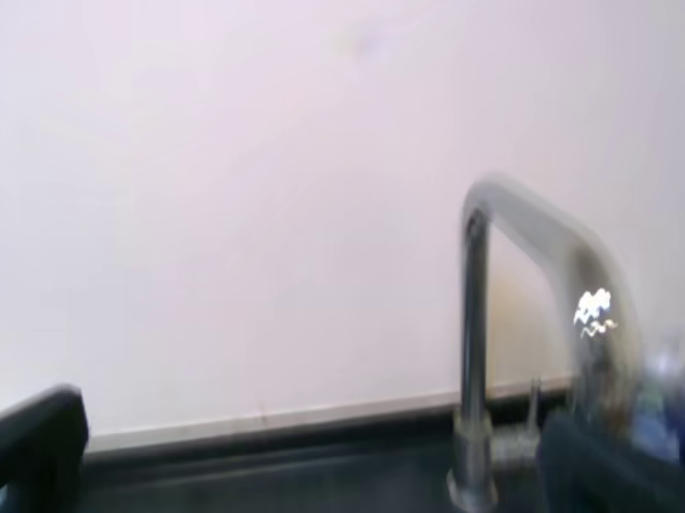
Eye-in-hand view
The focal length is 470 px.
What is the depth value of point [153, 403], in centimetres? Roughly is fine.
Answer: 54 centimetres.
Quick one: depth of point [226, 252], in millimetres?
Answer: 492 millimetres.
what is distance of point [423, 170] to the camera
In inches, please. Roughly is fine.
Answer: 19 inches.
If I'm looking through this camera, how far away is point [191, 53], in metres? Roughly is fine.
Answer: 0.44 metres.
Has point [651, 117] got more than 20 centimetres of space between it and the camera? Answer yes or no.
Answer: Yes.
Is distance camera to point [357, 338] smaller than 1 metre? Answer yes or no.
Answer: Yes.
